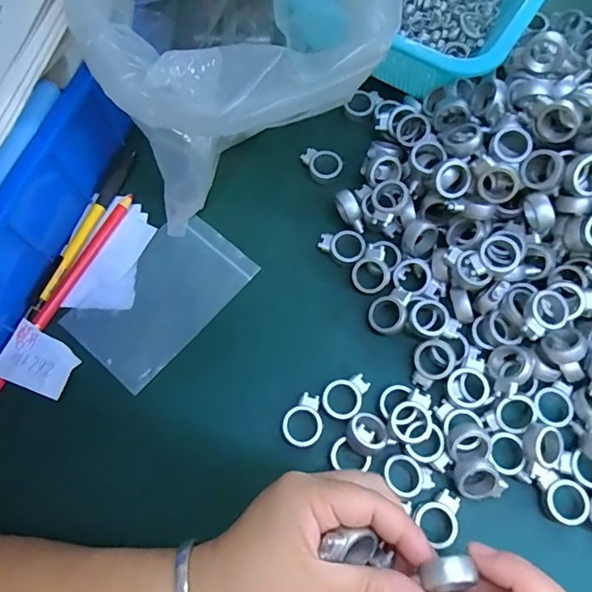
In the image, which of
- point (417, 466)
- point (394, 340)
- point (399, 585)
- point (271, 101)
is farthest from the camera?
point (394, 340)

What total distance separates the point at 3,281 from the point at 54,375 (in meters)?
0.08

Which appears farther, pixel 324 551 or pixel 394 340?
pixel 394 340

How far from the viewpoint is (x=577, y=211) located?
319 mm

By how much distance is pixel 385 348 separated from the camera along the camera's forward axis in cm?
33.0

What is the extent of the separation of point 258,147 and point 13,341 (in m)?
0.23

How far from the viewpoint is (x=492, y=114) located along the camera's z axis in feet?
1.09

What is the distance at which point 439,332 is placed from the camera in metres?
0.32

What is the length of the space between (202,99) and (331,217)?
154mm

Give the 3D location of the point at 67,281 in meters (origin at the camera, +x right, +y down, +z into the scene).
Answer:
(-0.164, -0.011, 0.347)

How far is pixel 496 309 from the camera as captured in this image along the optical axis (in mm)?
324

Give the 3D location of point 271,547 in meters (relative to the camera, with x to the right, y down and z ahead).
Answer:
(-0.011, 0.115, 0.220)

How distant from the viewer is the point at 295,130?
0.39m

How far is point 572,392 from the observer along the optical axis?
0.32 meters

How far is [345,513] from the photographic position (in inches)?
9.08

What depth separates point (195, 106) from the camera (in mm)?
237

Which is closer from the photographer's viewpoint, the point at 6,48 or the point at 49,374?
the point at 6,48

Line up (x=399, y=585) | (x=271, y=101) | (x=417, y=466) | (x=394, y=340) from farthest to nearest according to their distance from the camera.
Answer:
1. (x=394, y=340)
2. (x=417, y=466)
3. (x=271, y=101)
4. (x=399, y=585)

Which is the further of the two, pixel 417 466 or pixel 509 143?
pixel 509 143

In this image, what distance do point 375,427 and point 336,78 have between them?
8.31 inches

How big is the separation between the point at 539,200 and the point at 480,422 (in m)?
0.15

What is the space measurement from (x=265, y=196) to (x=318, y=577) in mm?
259

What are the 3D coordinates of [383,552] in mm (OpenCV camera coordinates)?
(44, 130, 244)
